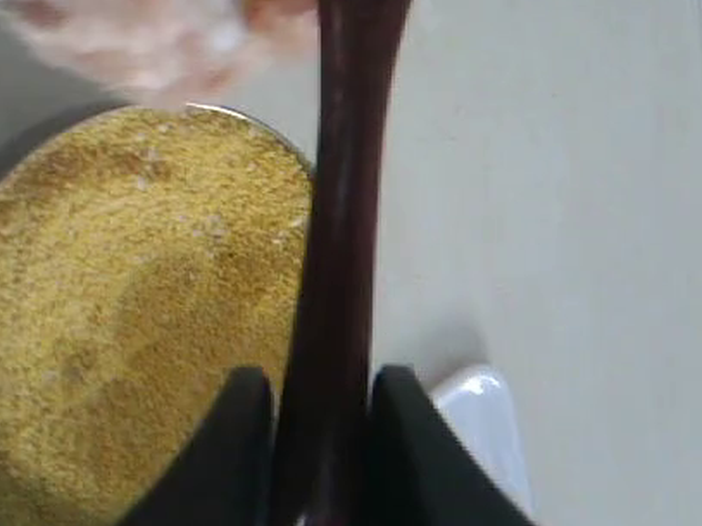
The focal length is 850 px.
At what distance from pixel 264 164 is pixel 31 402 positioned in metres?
0.10

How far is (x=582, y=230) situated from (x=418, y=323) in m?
0.14

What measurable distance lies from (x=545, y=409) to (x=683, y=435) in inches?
6.88

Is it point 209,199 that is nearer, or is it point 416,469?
point 416,469

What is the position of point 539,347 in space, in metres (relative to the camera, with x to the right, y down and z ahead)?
(0.112, 0.050, 0.517)

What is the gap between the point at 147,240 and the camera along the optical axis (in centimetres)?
27.8

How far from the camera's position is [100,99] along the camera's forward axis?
310mm

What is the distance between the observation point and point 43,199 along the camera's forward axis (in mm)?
240

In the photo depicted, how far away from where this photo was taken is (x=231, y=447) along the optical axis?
93 mm

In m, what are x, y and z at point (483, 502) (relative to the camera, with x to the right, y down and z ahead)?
(0.013, 0.023, 0.085)

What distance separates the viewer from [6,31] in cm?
28.4

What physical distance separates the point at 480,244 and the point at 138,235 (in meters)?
0.24

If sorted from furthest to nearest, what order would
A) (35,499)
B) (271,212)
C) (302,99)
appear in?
1. (302,99)
2. (271,212)
3. (35,499)

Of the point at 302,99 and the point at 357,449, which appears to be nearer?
the point at 357,449

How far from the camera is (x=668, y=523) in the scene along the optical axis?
65.2 cm

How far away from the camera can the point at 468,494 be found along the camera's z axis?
86 mm

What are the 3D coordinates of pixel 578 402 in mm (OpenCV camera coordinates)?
(144, 88, 553)

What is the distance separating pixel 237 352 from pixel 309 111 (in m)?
0.12

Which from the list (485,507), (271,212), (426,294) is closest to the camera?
(485,507)

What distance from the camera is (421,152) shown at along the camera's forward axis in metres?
0.43

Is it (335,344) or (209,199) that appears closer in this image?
(335,344)

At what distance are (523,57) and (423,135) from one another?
0.278 ft

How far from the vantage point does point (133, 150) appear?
25.6cm
